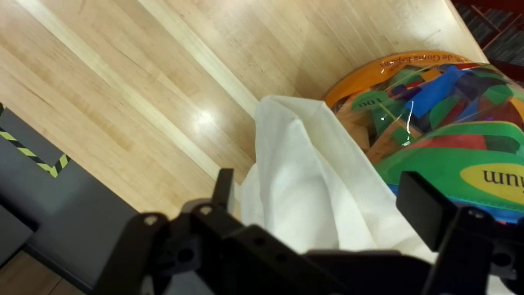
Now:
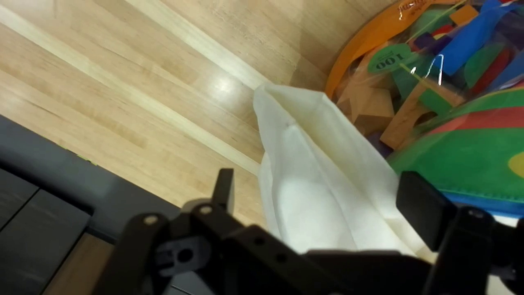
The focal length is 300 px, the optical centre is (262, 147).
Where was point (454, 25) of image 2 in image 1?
[423, 81]
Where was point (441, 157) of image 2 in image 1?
[409, 165]
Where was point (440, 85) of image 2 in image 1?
[410, 125]
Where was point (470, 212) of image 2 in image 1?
on the gripper
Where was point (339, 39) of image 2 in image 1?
[330, 81]
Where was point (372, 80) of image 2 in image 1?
[355, 116]
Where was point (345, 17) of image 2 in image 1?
[337, 63]
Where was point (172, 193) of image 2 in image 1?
[145, 203]
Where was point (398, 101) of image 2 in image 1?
[373, 138]
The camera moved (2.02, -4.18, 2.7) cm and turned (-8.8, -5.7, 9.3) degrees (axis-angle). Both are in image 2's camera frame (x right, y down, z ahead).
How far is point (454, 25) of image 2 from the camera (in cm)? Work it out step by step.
Match in image 1: (423, 81)
Lens distortion: small
With the camera's turn undone = (423, 81) rotated by (8.8, 5.7, -9.3) degrees = (456, -7)
Parallax in y = -7 - 25 = -32 px
Pixels from centre = -7 - 147 = -154 px
Depth = (focal length * move down - pixels from centre * move ahead) / parallax = (300 * (-4.18) - (-154) * 2.7) / (-32) = (-1254 - (-415.8)) / (-32) = -838.2 / (-32) = 26.2 cm
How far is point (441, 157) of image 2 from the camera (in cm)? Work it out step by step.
Match in image 1: (409, 165)
Lens distortion: small
With the camera's turn undone = (409, 165) rotated by (8.8, 5.7, -9.3) degrees = (447, 90)
Parallax in y = 90 - 157 = -67 px
Pixels from centre = 90 - 147 = -57 px
Depth = (focal length * move down - pixels from centre * move ahead) / parallax = (300 * (-4.18) - (-57) * 2.7) / (-67) = (-1254 - (-153.9)) / (-67) = -1100.1 / (-67) = 16.4 cm
